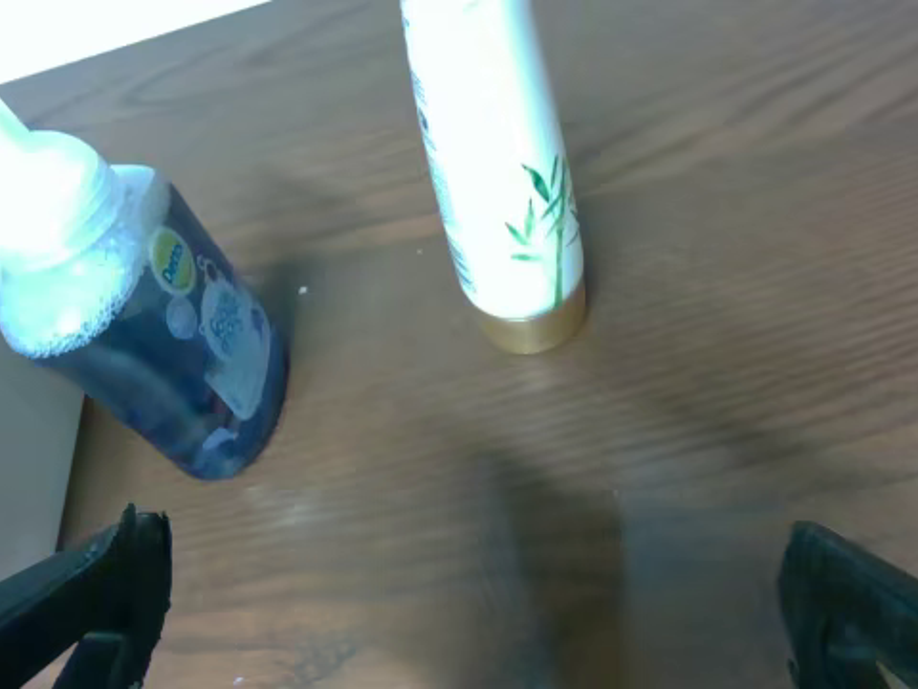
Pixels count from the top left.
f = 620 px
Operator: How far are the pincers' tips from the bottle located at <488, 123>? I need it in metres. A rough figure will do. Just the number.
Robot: 0.12
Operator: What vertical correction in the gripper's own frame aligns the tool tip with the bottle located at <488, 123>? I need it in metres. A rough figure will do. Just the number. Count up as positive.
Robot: 0.05
